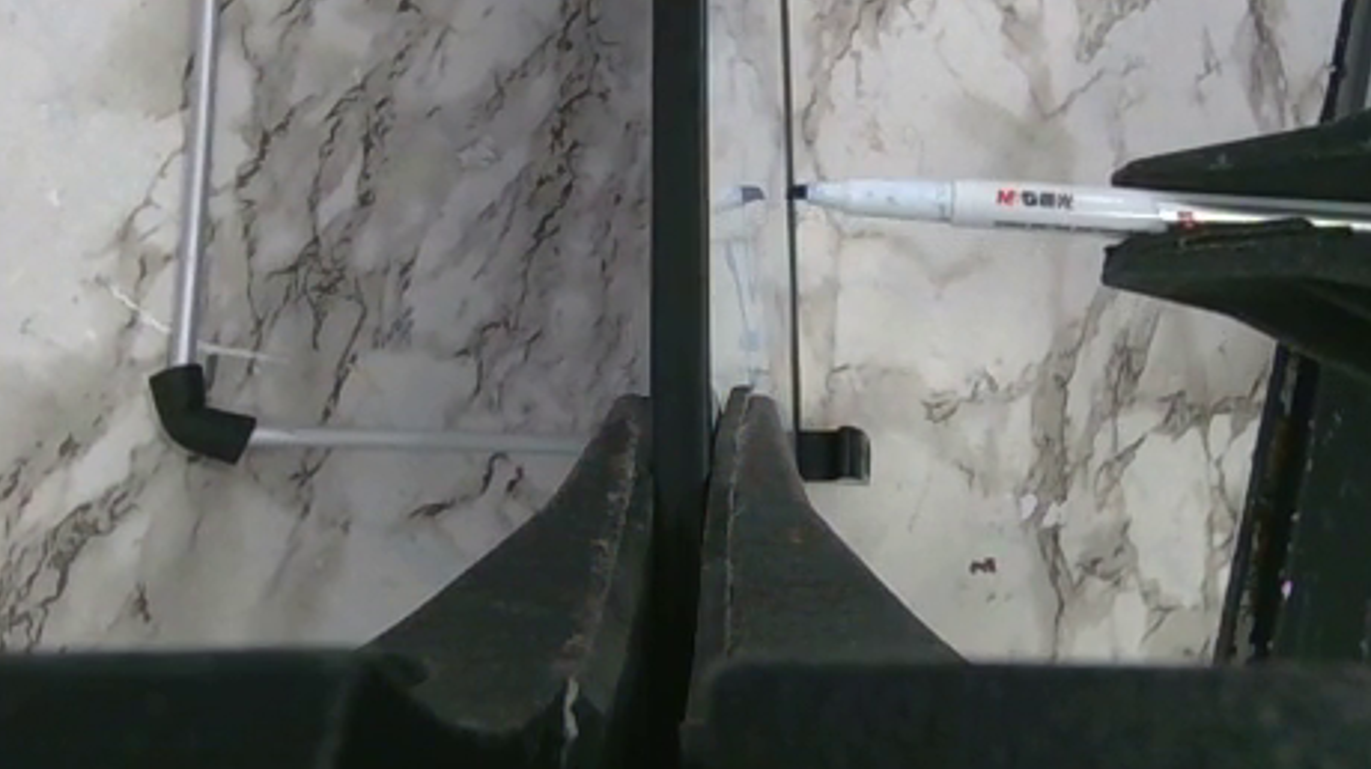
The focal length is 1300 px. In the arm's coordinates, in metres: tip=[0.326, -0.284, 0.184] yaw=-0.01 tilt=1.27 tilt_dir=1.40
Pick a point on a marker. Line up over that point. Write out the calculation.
Marker: pixel (979, 204)
Where the gripper would land: (378, 587)
Gap right in the image ~ 0.086 m
Gap up in the image ~ 0.066 m
Image right, in the arm's axes = (cos(yaw), sin(yaw)) = (cos(-0.01), sin(-0.01)) = (1.000, -0.010)
Image up, in the arm's axes = (-sin(yaw), cos(yaw)) = (0.010, 1.000)
Move = gap right * image right + gap up * image up = 0.086 * (1.000, -0.010) + 0.066 * (0.010, 1.000) = (0.087, 0.065) m
Target = tip + move = (0.326, -0.284) + (0.087, 0.065) = (0.413, -0.219) m
Length of the move = sqrt(0.087**2 + 0.065**2) = 0.109 m
Lined up before the move (within 0.02 m)? 0.109 >= 0.02, so no
